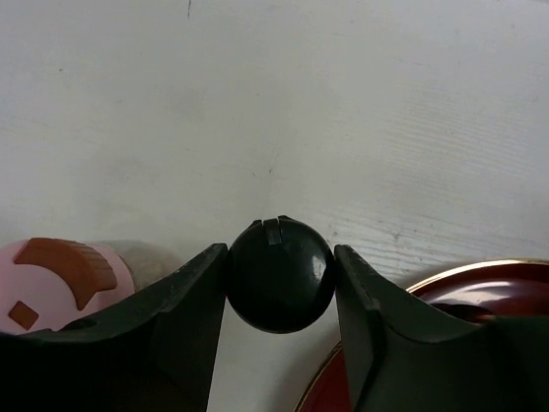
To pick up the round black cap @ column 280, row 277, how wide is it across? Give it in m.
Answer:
0.038 meters
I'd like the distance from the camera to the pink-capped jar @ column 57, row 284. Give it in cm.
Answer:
13.1 centimeters
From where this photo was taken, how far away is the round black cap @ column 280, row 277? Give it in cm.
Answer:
13.3 centimeters
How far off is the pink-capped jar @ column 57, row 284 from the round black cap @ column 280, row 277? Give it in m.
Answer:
0.076 meters
